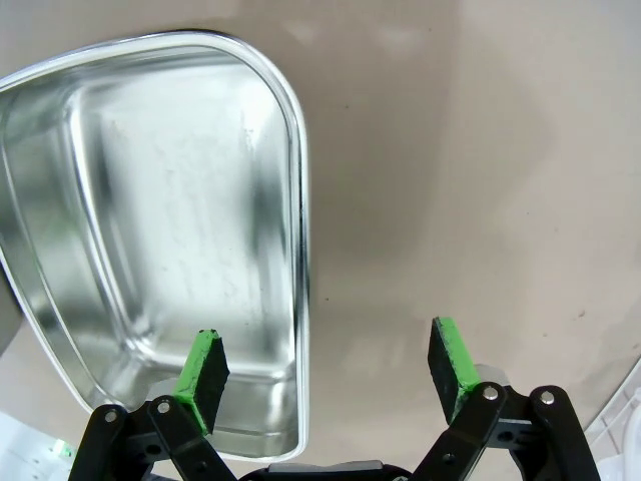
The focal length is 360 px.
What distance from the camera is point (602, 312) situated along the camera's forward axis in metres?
0.17

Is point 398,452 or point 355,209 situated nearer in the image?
point 355,209

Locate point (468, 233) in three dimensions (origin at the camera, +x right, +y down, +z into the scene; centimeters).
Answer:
(6.4, -0.6, 15.1)

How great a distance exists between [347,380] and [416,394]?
0.152 feet

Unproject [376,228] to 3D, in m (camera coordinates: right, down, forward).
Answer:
(0.023, -0.008, 0.153)

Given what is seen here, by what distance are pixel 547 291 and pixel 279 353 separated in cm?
14.8

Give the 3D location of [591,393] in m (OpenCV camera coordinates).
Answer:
(0.211, 0.113, 0.212)

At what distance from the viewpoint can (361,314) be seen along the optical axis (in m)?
0.18

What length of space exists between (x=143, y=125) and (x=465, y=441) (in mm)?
157

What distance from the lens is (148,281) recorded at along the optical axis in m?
0.17

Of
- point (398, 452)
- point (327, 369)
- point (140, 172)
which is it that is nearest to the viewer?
point (140, 172)

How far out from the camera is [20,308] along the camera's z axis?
0.20m

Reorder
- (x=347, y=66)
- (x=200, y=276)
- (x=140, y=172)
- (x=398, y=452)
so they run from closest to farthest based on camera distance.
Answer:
(x=347, y=66) → (x=140, y=172) → (x=200, y=276) → (x=398, y=452)

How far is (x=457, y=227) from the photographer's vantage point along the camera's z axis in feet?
0.49

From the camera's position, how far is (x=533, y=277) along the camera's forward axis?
0.16 meters

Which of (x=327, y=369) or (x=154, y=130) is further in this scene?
(x=327, y=369)

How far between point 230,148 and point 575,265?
17.3 cm

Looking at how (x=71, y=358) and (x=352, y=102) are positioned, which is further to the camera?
(x=71, y=358)

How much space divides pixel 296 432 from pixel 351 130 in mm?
139

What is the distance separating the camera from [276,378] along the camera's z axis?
0.20 meters

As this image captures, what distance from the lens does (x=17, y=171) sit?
0.356 feet

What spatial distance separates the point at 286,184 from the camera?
14.4 centimetres

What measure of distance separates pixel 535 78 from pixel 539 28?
0.02 meters
